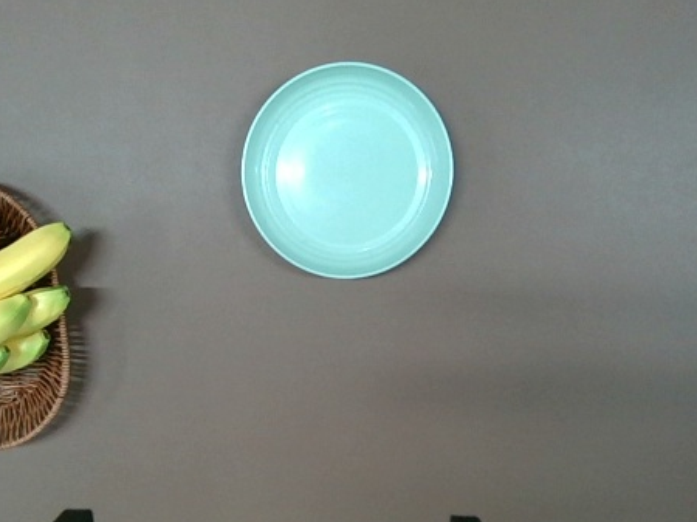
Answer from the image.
Please check if the plate at (347, 154)'s width goes beyond 0.1 meters. Answer in JSON.
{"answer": true}
